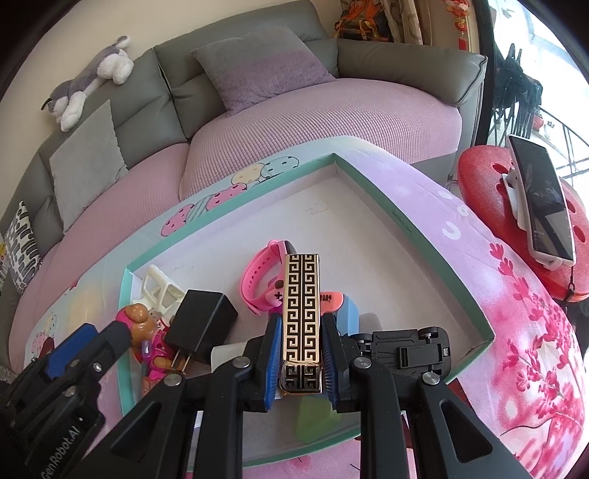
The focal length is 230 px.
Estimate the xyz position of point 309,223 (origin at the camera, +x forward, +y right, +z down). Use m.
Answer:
(0.218, 0.011, -0.036)

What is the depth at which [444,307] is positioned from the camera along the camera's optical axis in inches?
5.57

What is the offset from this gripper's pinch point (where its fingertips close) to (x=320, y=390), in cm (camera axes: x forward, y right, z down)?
(-3.3, 0.9, 2.6)

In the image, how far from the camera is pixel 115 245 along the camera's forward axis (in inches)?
14.33

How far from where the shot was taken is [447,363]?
0.10 metres

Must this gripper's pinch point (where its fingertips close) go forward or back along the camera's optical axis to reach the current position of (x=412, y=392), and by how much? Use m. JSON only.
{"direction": "back", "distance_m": 0.064}

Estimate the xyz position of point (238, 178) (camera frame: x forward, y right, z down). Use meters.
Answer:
(0.320, -0.091, -0.125)

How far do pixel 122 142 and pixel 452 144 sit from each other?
3.852ft

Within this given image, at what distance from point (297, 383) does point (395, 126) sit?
53.6 cm

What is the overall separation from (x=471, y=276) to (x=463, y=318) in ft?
0.14

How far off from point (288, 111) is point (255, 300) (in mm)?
501

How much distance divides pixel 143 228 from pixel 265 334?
347 millimetres

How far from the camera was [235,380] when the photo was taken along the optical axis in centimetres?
6.9

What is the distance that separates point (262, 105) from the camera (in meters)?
0.56

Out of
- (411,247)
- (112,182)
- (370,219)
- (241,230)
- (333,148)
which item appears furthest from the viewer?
(112,182)

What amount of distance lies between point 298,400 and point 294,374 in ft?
0.18

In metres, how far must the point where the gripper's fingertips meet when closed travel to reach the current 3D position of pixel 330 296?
0.03

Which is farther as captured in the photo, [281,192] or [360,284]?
[281,192]

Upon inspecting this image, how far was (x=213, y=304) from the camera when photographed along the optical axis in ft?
0.52

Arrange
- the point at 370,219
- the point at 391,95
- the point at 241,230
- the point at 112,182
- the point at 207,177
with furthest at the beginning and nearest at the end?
the point at 112,182
the point at 391,95
the point at 207,177
the point at 241,230
the point at 370,219

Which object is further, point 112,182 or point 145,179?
point 112,182

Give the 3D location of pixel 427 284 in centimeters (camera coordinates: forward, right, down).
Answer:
(15.5, 9.9, 1.9)

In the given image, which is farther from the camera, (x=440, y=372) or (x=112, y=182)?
(x=112, y=182)

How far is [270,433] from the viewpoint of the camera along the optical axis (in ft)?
0.41

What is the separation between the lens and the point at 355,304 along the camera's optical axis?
163 millimetres

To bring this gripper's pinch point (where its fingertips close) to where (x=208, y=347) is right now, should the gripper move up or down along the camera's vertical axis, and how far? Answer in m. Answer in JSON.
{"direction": "down", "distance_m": 0.025}

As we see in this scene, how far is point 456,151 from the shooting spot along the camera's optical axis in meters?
0.56
